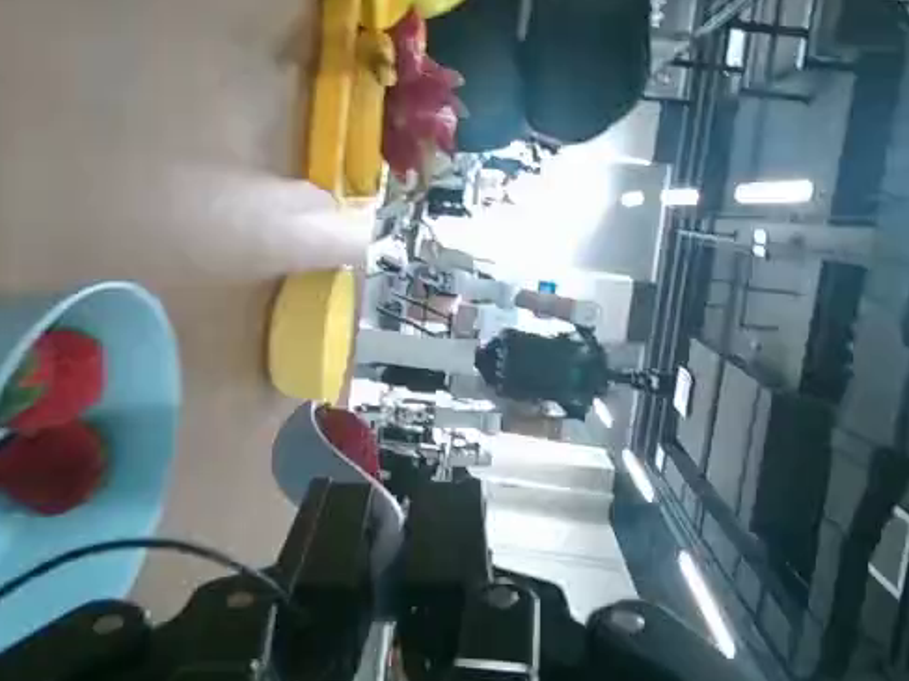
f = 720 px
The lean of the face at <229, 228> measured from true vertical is 90 degrees.
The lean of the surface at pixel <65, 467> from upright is 52 degrees.
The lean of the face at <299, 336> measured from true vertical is 15 degrees.
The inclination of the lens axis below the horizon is 1 degree.
